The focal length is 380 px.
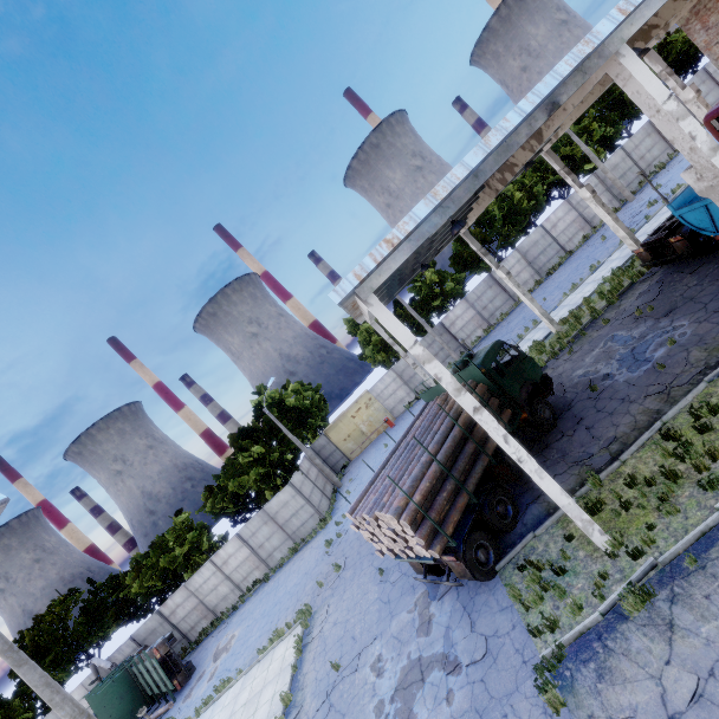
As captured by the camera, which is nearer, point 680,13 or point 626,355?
point 626,355

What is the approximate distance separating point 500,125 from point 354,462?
30.4 m

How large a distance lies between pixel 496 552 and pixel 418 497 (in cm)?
298

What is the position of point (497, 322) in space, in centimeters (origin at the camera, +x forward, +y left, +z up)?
(3401, -1237, 331)

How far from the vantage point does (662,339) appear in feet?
42.7

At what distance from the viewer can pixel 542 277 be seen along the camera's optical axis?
33.6 m

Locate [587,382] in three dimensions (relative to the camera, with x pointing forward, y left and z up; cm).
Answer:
(1446, -871, -90)

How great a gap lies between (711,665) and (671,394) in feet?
23.4

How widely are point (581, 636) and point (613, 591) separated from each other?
1097 millimetres

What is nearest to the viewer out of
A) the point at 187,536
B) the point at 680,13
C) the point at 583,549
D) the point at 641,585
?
the point at 641,585

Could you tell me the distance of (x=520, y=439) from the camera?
12.4 metres

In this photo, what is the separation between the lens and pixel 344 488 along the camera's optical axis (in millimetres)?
29583

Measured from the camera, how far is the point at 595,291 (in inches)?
824

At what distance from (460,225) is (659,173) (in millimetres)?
32710

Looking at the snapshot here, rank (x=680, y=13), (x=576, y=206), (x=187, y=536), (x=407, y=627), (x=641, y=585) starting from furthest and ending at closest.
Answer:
(x=576, y=206) > (x=187, y=536) > (x=680, y=13) > (x=407, y=627) > (x=641, y=585)

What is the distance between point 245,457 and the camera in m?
28.9

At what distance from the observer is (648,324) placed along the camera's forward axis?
1448 cm

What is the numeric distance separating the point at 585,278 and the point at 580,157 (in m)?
18.9

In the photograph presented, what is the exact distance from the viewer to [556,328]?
20.6m

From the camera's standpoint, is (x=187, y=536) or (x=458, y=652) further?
(x=187, y=536)

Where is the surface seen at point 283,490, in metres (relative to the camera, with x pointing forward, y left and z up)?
(26.86, 5.43, -9.35)

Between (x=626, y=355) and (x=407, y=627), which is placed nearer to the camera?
(x=407, y=627)

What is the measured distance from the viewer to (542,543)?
998 cm
